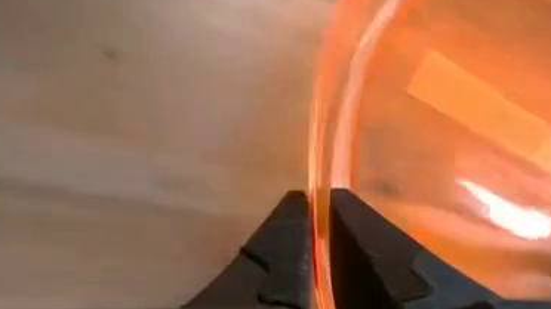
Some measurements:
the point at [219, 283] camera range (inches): 2.6
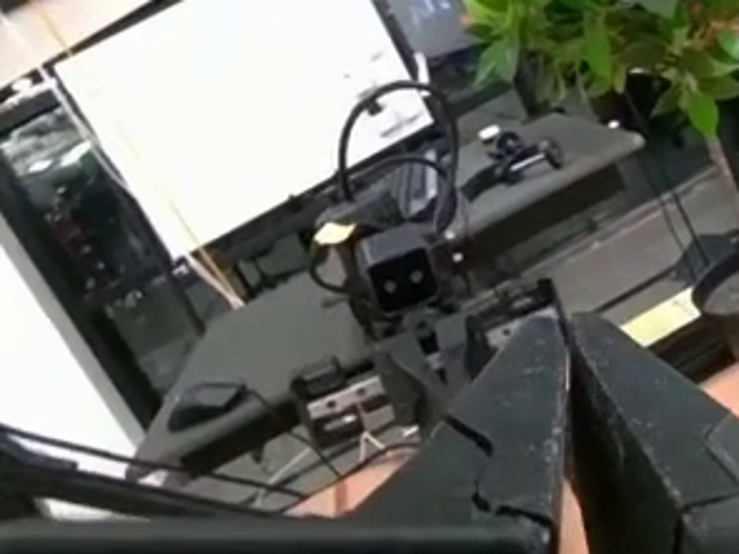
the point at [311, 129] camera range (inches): 136.8
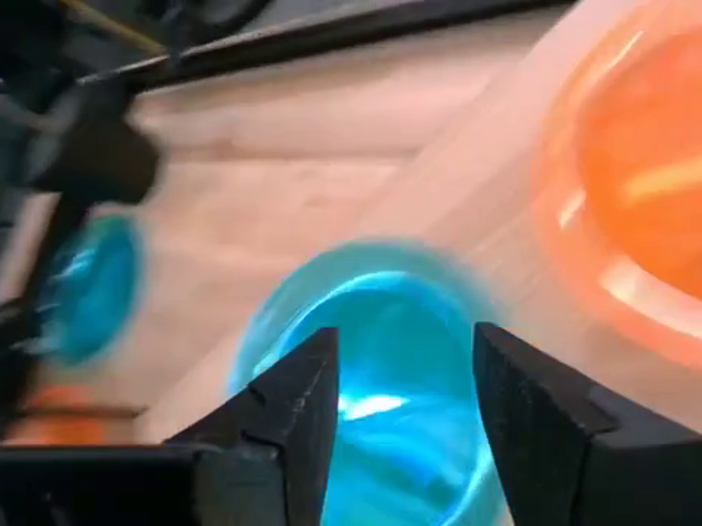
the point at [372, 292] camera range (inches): 9.6
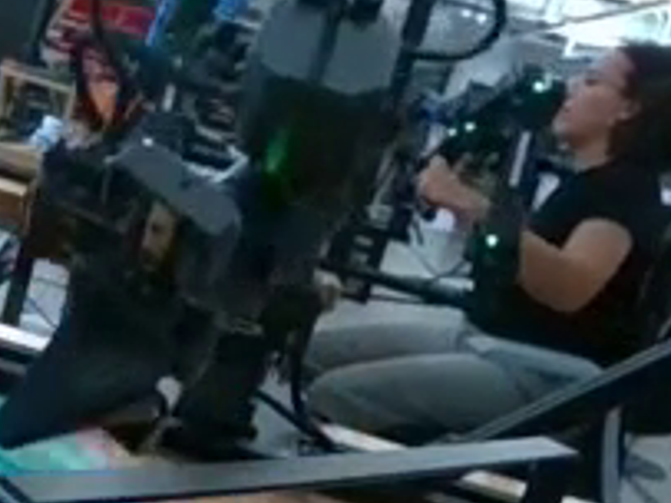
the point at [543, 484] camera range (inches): 12.9
